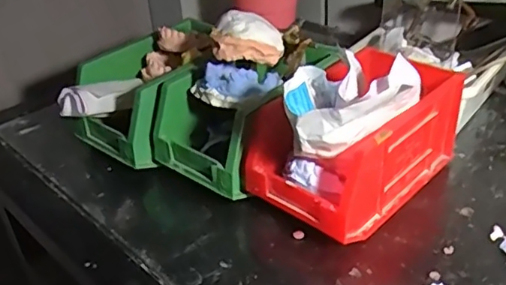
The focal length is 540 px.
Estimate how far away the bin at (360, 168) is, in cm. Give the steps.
Edge pixels: (244, 145), (455, 145)
True size ~ 17.8 cm
Apparent size = 455 - 244 = 211 px
Depth = focal length * true size / apparent size = 540 * 17.8 / 211 = 45.6 cm
